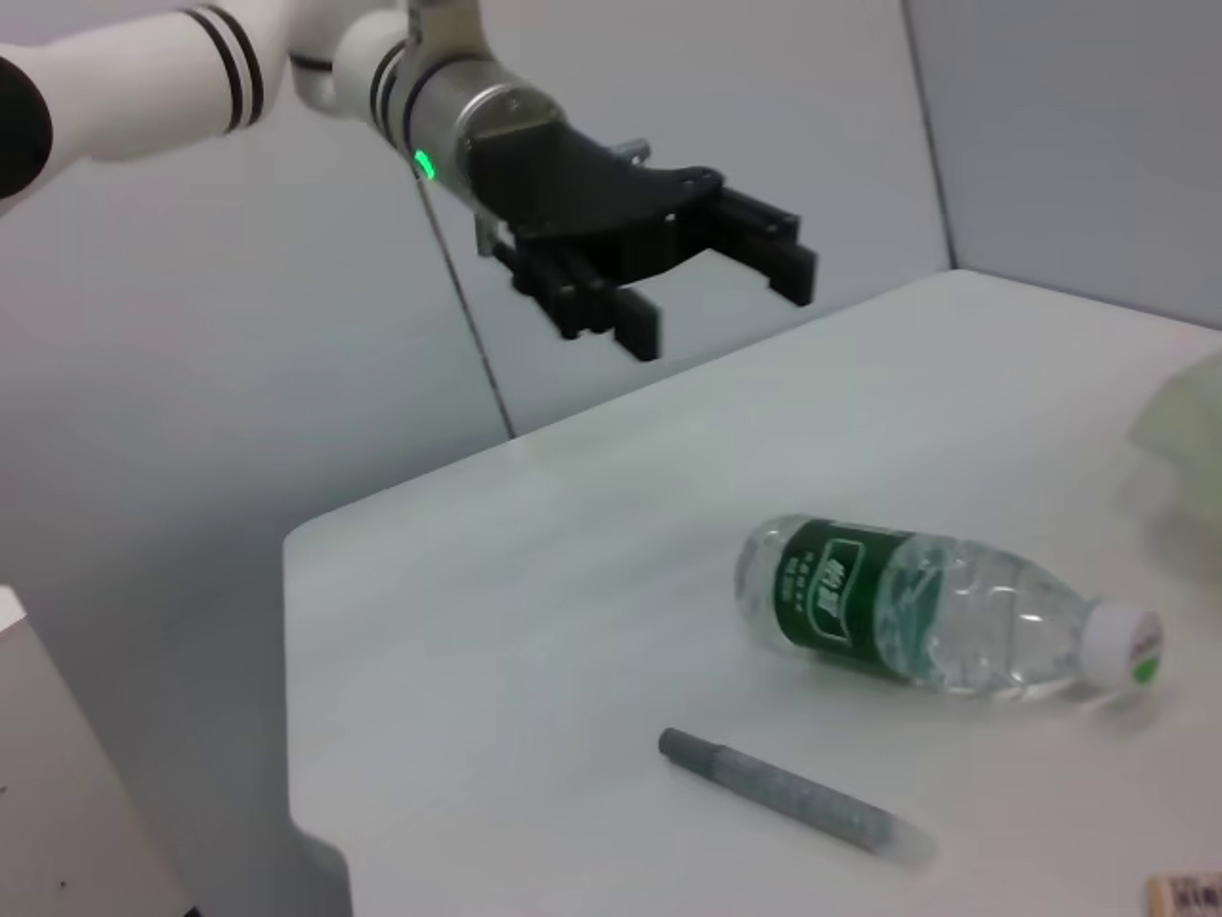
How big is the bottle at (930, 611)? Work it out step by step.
Real size ≈ 17.9 cm
Endpoints: (736, 579), (1160, 650)
Apparent size = sqrt((1160 - 736)^2 + (650 - 579)^2) = 430 px
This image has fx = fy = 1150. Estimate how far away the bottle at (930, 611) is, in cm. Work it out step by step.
Distance = focal length * real size / apparent size = 1150 * 17.9 / 430 = 47.9 cm
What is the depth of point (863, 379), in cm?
82.5
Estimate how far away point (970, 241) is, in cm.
96.2
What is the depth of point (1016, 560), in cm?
46.1
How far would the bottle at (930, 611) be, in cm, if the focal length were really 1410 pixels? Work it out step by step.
Distance = focal length * real size / apparent size = 1410 * 17.9 / 430 = 58.7 cm
